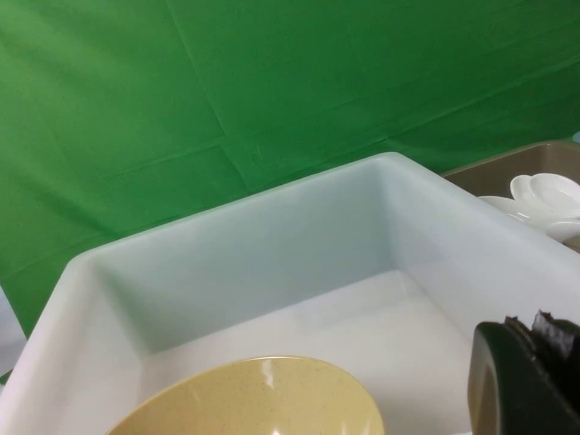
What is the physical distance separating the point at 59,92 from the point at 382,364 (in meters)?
0.443

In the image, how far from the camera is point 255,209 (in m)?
0.622

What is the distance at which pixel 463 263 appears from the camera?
1.558 ft

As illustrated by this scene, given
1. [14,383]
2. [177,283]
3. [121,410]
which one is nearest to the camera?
[14,383]

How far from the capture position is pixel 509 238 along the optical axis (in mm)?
393

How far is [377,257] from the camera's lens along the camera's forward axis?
26.35 inches

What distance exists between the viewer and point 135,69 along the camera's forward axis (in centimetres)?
60.6

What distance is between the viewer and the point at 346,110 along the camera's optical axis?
66.0 centimetres

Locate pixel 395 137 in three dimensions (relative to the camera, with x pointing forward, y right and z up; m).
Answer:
(0.683, 0.133, 0.101)

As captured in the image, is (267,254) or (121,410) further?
(267,254)

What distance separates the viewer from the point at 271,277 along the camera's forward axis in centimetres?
65.6

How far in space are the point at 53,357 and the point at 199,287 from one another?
216mm

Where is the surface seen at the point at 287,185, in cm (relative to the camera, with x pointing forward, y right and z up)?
(63.3, -0.3, 3.7)

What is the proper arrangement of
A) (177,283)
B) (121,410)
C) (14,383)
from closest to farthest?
(14,383) → (121,410) → (177,283)

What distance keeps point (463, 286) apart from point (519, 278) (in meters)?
0.109

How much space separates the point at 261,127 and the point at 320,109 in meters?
0.074

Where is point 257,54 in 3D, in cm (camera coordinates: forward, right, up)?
(62.0, -3.6, 18.3)

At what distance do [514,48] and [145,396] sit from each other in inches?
23.29

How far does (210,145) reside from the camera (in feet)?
2.134

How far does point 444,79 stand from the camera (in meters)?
0.665

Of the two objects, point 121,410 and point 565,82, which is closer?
point 121,410

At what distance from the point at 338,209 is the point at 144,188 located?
9.08 inches
